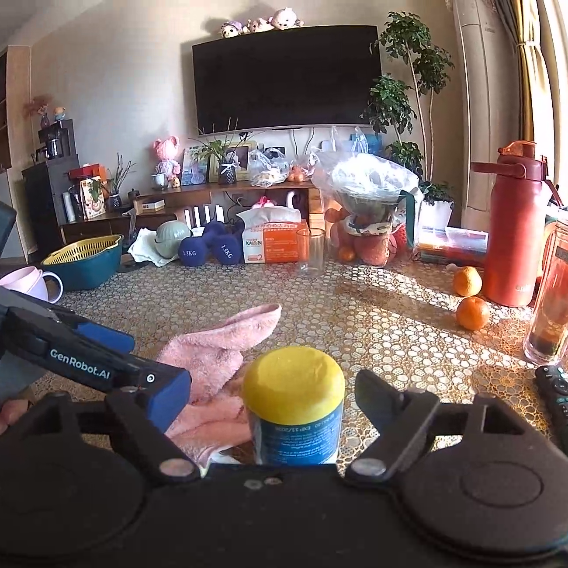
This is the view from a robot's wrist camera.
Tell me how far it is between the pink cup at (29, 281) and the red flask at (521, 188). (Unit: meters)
~0.806 m
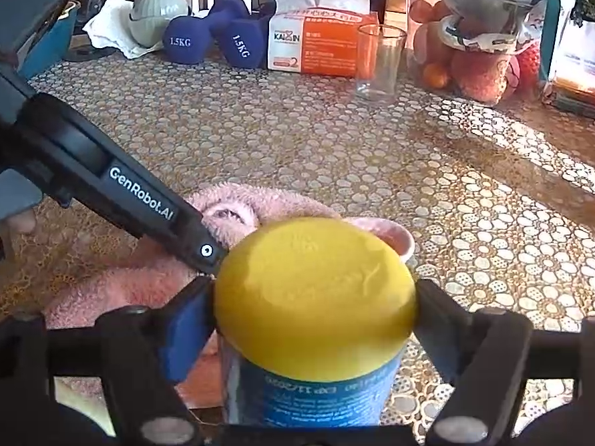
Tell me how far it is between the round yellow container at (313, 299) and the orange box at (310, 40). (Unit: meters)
~0.504 m
